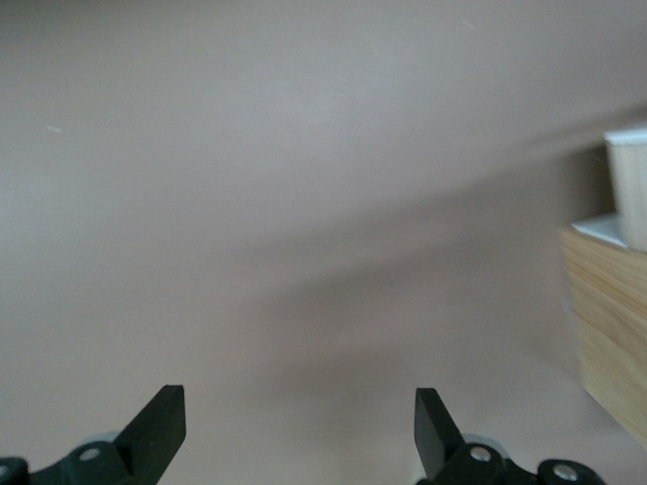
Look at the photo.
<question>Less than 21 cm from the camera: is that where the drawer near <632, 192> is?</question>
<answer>No</answer>
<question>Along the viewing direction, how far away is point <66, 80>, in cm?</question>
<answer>Approximately 51.9 cm</answer>
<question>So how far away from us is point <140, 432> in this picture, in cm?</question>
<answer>Approximately 11.7 cm</answer>
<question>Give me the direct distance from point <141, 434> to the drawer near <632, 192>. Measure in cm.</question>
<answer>Approximately 49.9 cm</answer>
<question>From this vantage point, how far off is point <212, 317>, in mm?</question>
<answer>Approximately 597 mm</answer>
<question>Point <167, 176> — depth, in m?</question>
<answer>Approximately 0.545 m</answer>
